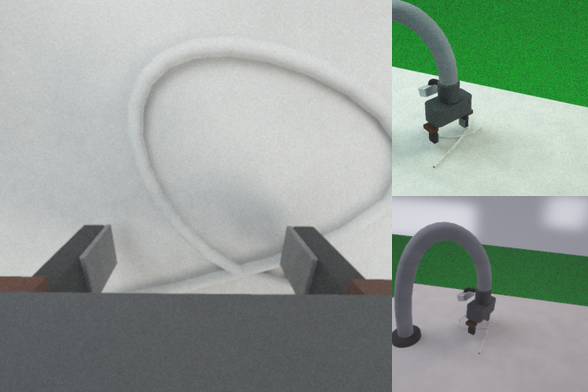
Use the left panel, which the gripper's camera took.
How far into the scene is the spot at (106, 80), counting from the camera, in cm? 9.5 centimetres
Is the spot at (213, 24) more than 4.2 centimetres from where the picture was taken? Yes
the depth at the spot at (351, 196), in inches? 4.2 inches
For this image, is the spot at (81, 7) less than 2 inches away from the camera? No
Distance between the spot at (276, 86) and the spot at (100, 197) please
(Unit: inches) 4.1 inches
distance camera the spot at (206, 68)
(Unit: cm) 9.1 centimetres
